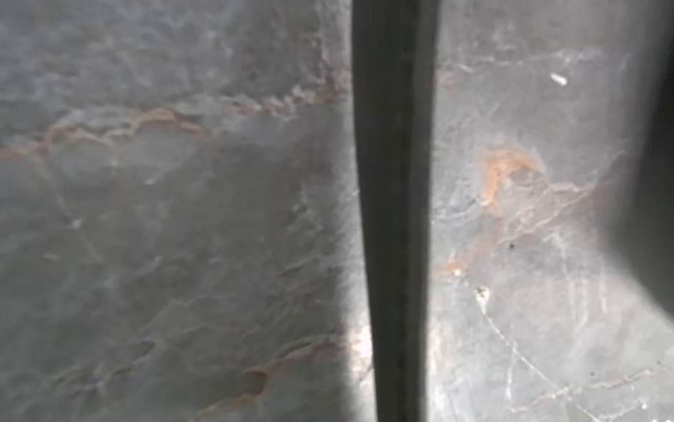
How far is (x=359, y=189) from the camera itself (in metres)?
0.10

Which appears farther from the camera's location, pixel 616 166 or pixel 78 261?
pixel 616 166

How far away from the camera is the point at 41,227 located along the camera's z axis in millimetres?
78

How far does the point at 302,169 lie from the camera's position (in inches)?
3.58

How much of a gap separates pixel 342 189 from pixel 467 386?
0.197 feet

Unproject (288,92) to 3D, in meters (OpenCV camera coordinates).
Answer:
(-0.008, -0.020, 0.087)

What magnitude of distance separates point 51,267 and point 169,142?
25mm

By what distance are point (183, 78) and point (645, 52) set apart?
4.64 inches

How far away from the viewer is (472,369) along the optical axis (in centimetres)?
11.8

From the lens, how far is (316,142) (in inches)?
3.58

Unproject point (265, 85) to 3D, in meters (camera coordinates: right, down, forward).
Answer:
(-0.012, -0.020, 0.086)

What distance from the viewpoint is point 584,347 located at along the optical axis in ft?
0.44

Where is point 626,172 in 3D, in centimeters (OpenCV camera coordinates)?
(8.3, -1.0, 12.7)

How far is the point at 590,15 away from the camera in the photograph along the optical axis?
111 millimetres

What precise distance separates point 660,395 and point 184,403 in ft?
0.52

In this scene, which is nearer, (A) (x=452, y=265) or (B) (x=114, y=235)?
(B) (x=114, y=235)

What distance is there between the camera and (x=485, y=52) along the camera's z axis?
0.10m

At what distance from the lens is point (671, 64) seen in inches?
4.95

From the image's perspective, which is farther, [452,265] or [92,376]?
[452,265]

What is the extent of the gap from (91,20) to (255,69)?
2.4cm

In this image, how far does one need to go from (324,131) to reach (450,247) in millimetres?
40
